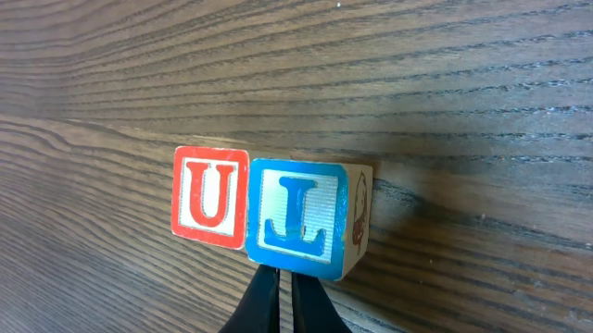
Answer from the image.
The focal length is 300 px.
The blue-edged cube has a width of 38 millimetres.
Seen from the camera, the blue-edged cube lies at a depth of 79 millimetres.
